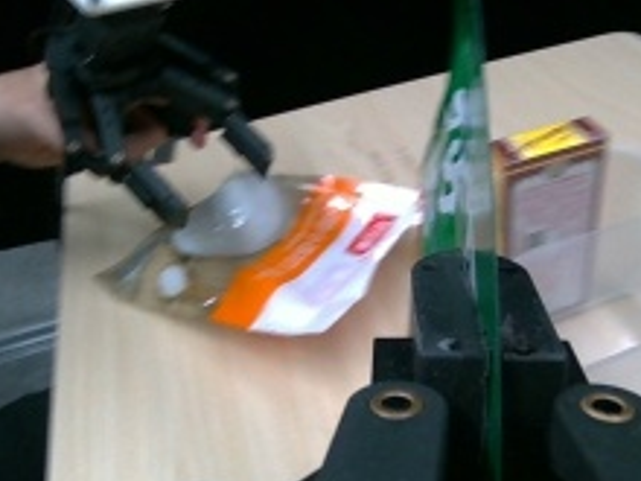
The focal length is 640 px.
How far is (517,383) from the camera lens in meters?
0.073

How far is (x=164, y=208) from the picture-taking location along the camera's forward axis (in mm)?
356

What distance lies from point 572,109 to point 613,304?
251mm

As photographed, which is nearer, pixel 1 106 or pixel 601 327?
pixel 601 327

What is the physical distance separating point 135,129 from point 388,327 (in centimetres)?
20.8

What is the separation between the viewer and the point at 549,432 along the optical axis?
73mm

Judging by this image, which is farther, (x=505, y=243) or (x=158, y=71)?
(x=158, y=71)

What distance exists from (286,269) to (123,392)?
0.123 metres

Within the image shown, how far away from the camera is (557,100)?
582mm

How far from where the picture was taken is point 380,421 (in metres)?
0.065

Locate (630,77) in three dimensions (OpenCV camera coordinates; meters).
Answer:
(0.306, -0.161, 0.593)

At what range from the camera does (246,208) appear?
44.7cm

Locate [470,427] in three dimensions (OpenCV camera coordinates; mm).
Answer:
(18, 23, 75)

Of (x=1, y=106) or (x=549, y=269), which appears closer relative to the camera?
(x=549, y=269)

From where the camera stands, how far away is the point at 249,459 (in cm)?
34.8

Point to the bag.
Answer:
(458, 123)

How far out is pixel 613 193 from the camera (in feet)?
1.186

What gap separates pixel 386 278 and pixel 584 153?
0.169 meters
